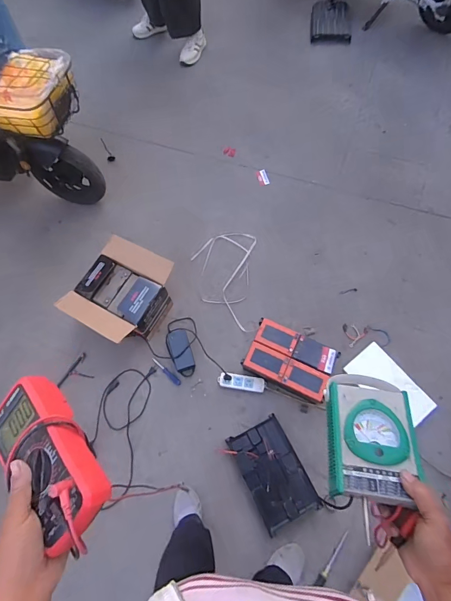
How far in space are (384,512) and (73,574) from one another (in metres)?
1.059

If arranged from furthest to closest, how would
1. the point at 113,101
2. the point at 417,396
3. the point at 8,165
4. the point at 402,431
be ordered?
the point at 113,101 > the point at 8,165 > the point at 417,396 > the point at 402,431

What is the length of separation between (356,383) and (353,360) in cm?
100.7

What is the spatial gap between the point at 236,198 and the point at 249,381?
0.979m

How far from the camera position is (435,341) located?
1.514 meters

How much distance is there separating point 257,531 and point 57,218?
5.463 feet

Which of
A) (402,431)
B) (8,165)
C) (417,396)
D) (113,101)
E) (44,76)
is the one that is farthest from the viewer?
(113,101)

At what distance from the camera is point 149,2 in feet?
6.687

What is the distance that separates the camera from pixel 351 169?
1668 mm

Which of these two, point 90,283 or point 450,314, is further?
point 450,314

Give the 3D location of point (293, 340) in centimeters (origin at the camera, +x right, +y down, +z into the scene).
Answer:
(26.5, 15.0, 138.0)

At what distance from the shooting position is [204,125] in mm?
1846

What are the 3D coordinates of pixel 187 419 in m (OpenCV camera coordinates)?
(-0.153, 0.464, 1.398)

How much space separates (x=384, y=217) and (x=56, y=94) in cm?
151.2

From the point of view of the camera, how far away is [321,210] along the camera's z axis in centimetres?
164.1

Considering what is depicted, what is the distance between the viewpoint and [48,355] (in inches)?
58.62

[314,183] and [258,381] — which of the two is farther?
[314,183]

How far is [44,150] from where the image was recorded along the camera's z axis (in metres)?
1.420

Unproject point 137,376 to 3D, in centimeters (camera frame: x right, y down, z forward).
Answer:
(-36.5, 30.6, 143.8)

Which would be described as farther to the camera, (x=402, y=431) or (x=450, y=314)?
(x=450, y=314)

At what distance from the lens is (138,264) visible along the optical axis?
1.401 m

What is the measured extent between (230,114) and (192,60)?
28.12 inches

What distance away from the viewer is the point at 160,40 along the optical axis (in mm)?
2256
